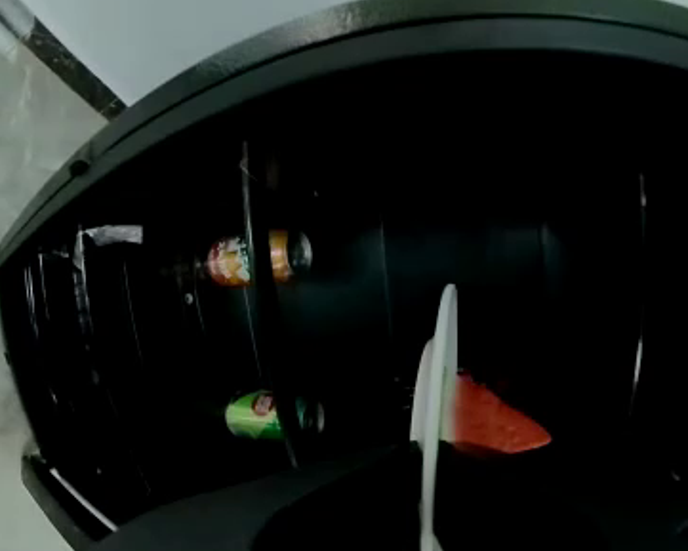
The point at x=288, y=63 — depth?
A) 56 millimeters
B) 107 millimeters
B
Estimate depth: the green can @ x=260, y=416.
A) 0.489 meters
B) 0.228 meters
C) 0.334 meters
C
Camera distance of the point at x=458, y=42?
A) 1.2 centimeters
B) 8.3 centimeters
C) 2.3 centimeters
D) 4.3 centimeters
B
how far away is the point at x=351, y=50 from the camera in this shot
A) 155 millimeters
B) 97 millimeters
B
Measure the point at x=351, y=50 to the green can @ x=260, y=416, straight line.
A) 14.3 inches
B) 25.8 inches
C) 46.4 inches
A
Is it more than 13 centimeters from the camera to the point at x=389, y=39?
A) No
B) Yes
A
